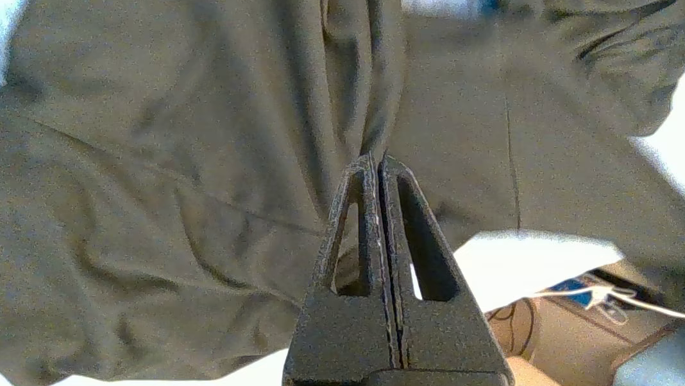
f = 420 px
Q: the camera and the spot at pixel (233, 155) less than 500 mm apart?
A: Yep.
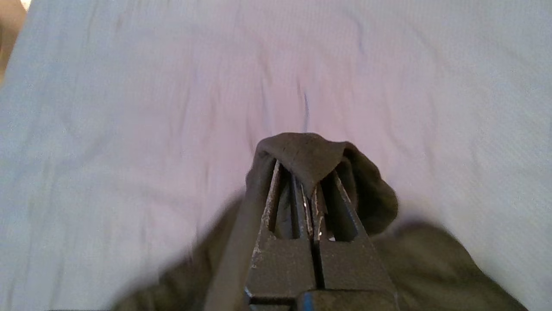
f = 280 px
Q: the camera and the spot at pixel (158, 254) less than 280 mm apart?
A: Nope.
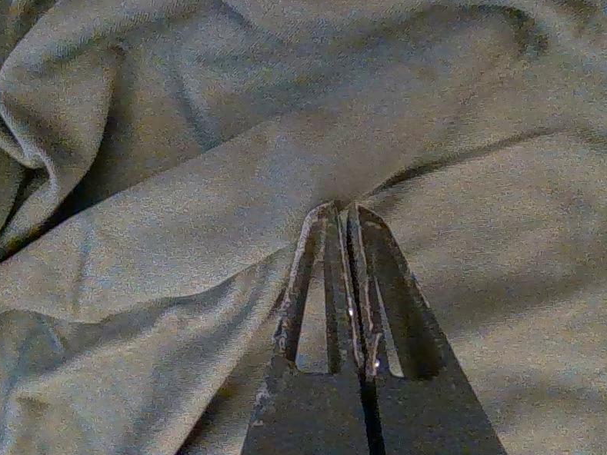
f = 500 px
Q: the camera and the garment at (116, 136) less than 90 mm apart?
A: Nope.
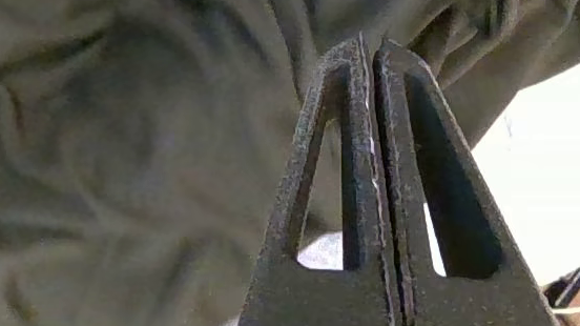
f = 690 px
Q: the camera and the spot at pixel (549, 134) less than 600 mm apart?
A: Yep.
